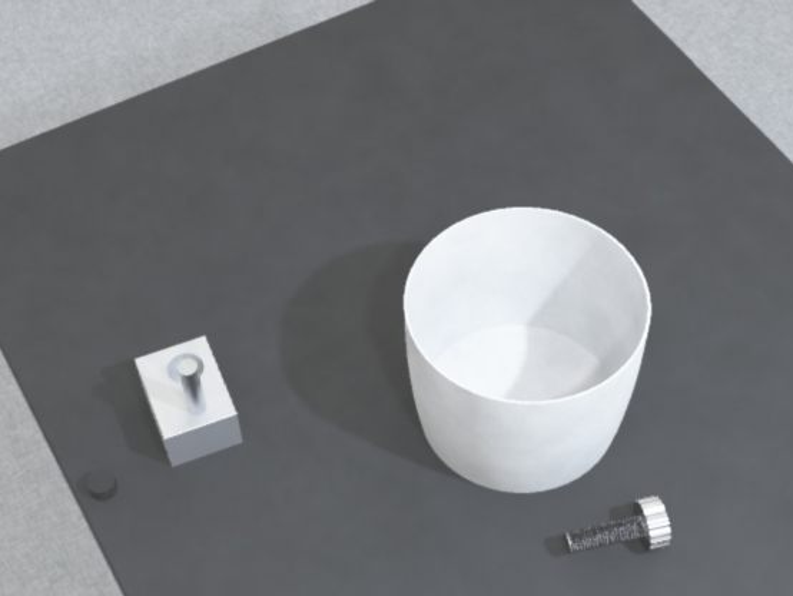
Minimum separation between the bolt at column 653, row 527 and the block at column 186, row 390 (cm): 26 centimeters
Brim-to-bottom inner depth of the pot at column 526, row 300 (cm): 13 centimeters
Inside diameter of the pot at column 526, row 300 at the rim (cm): 17 centimeters
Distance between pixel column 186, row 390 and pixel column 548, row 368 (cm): 29 centimeters
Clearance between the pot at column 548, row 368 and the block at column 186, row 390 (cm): 13 centimeters
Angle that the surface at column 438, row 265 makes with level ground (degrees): 89 degrees
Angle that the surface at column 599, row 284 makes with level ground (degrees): 87 degrees
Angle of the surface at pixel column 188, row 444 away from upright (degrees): 0 degrees
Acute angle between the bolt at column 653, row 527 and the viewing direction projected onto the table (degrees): 79 degrees
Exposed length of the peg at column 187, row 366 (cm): 5 centimeters
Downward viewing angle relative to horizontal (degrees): 53 degrees
